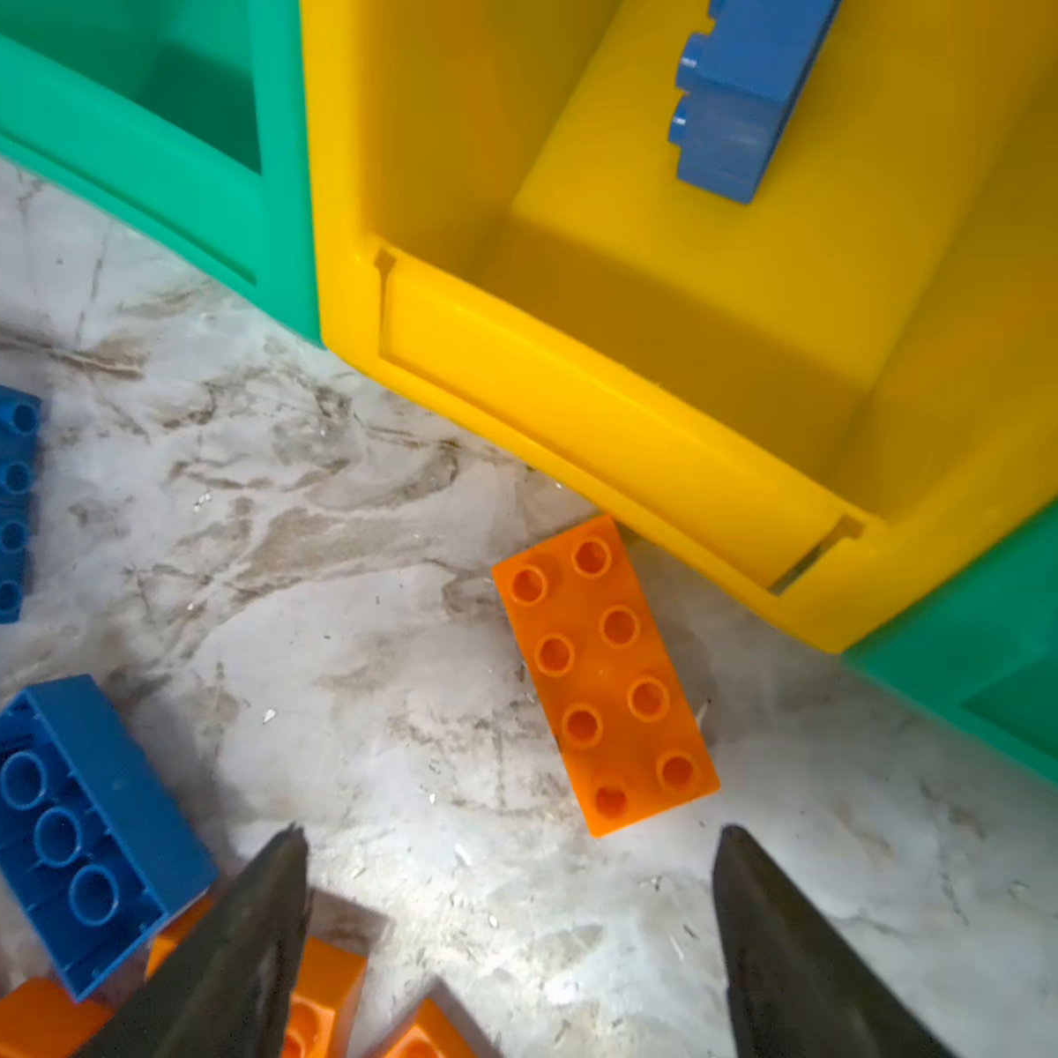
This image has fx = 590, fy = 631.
- The lone orange brick at pixel (604, 674) — how wide is it in reality? I need it in m.
= 0.032
- distance camera the lone orange brick at pixel (604, 674)
I need it in m.
= 0.140
